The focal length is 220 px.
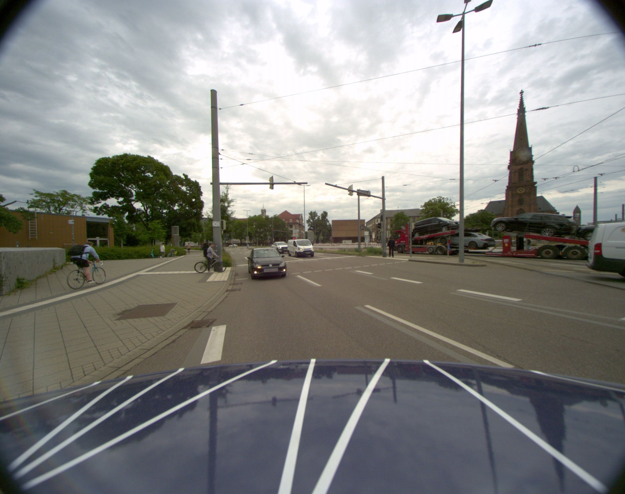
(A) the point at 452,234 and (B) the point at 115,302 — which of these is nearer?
(B) the point at 115,302

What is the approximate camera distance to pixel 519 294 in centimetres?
636

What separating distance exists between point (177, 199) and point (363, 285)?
1854 inches

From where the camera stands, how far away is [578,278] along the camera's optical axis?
328 inches

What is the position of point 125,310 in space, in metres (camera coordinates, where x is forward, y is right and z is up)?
(5.85, -5.03, -1.62)

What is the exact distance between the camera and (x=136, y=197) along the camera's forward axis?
42.7 metres

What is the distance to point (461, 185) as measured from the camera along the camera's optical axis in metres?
12.5

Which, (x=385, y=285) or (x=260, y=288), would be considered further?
(x=260, y=288)

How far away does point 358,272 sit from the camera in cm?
1226

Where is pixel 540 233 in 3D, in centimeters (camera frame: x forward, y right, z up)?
(1602, 1654, 114)

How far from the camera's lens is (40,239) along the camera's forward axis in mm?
23828

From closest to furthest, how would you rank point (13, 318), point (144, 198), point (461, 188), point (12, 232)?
1. point (13, 318)
2. point (461, 188)
3. point (12, 232)
4. point (144, 198)

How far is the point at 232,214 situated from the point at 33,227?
71.4ft

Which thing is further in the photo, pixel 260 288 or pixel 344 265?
pixel 344 265

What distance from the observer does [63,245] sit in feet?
82.9

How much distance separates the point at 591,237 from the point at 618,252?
2.23 feet

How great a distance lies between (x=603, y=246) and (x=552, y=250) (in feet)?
37.2

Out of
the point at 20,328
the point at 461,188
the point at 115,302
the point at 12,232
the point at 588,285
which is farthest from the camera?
the point at 12,232

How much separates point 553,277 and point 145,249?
34212 mm

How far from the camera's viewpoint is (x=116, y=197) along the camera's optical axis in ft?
160

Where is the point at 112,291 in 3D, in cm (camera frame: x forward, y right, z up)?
(803, -737, -154)

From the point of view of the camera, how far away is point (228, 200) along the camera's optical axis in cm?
2134

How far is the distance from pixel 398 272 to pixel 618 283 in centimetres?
679
